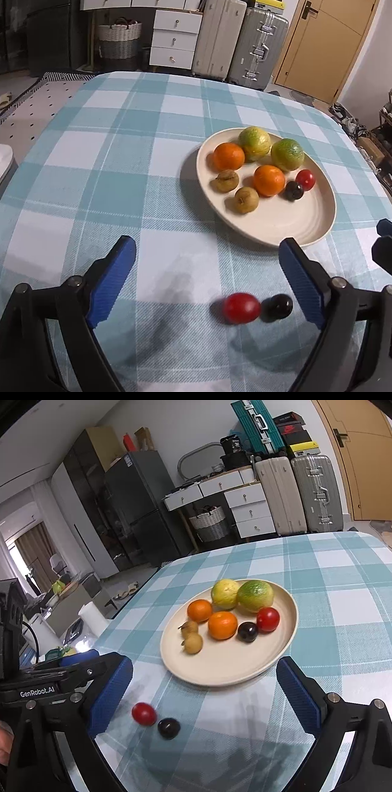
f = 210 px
Operator: please estimate depth for the cream plate at (315, 220)
In m, please. Digits only.
Robot: 0.274
Operator: Please tell me the depth of the dark grape at (278, 307) as seen from the camera. In m, please. Digits only.
Robot: 0.178
Operator: Is it the checked bench at (105, 180) or the red cherry tomato at (242, 307) that's farther from the camera?
Robot: checked bench
Operator: What depth would a depth sensor at the camera report for point (192, 273)? In m, please. Digits only.
Robot: 0.211
